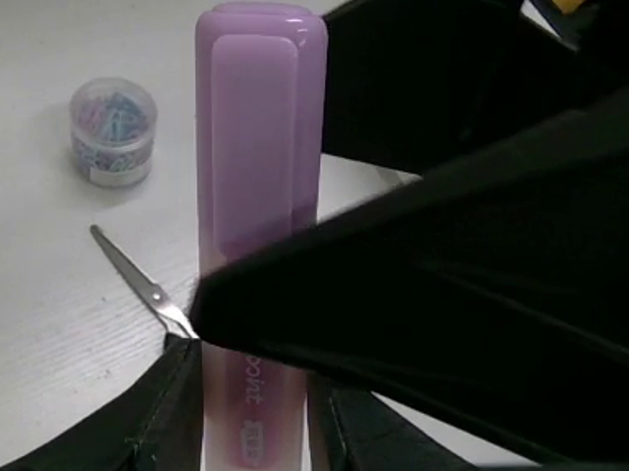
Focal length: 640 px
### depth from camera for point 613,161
The depth is 8.5 cm.

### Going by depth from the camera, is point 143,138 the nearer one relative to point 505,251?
no

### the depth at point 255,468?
Approximately 14.5 cm.

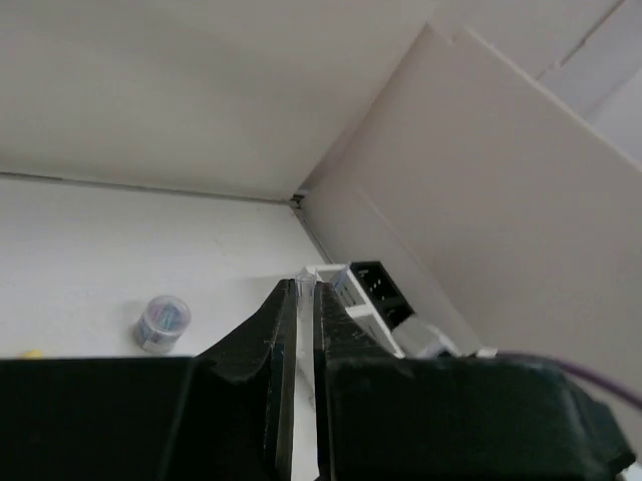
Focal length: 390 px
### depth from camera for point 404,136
The depth is 85.4 cm.

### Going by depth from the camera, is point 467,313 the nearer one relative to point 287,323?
no

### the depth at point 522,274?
Approximately 71.3 cm.

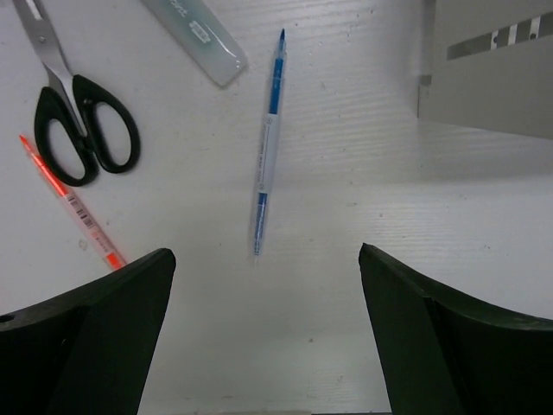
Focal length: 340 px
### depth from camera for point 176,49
The depth is 19.8 cm.

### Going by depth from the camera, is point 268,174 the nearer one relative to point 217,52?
no

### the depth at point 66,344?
Approximately 7.5 cm.

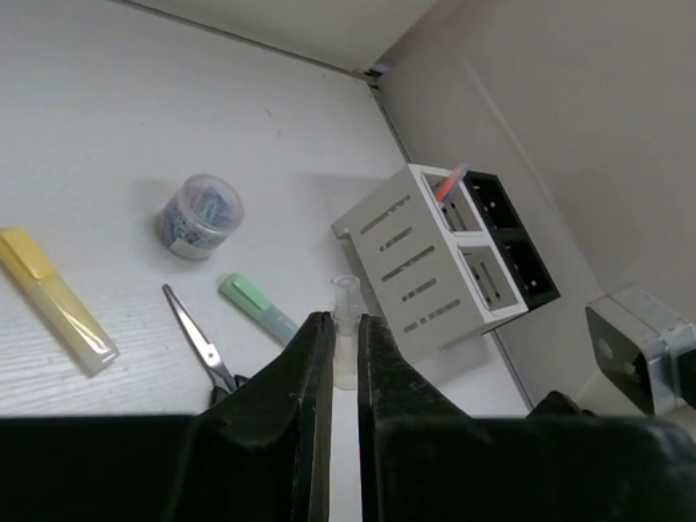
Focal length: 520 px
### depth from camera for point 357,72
The depth is 89.1 cm.

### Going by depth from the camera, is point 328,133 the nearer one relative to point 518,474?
no

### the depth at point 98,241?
Approximately 42.1 cm.

